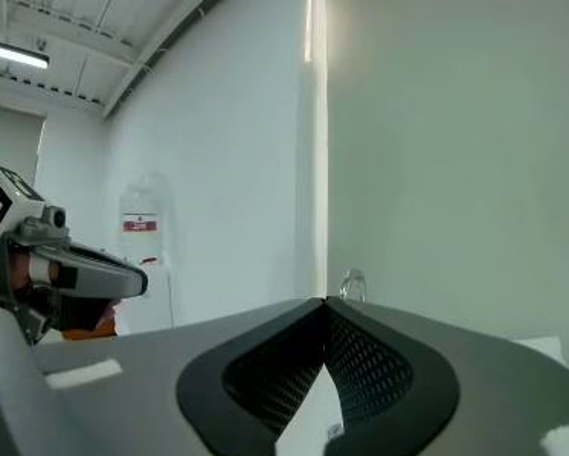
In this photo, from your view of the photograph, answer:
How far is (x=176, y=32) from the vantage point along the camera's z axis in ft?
5.05

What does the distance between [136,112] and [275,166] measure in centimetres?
210.3

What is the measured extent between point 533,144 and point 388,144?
0.46m

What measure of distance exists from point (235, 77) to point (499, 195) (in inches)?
47.91

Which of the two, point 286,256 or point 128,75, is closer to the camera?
point 286,256

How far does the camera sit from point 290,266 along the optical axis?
2.580 ft

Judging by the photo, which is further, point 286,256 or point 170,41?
point 170,41

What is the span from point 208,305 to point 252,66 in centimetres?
115.9

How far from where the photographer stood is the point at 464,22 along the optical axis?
44.6cm

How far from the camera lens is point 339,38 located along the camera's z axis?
30.43 inches

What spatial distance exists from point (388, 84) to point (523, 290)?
811 millimetres

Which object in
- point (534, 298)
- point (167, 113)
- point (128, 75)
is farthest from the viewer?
point (128, 75)

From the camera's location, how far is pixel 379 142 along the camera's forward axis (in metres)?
0.70

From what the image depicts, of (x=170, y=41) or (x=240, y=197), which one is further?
(x=170, y=41)

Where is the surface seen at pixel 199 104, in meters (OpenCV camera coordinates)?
(-0.519, -0.690, 1.206)

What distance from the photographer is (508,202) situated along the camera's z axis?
18.00 inches

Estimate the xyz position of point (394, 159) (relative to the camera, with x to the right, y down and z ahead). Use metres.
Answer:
(0.358, -0.222, 0.673)

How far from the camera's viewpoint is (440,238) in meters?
0.59

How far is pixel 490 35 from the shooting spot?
0.40m

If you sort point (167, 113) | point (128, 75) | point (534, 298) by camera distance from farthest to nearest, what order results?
1. point (128, 75)
2. point (167, 113)
3. point (534, 298)

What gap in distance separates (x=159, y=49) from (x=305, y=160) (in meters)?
2.13

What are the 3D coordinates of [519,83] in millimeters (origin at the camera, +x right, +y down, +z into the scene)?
(698, -420, 380)

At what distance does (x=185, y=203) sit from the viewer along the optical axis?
125.1cm
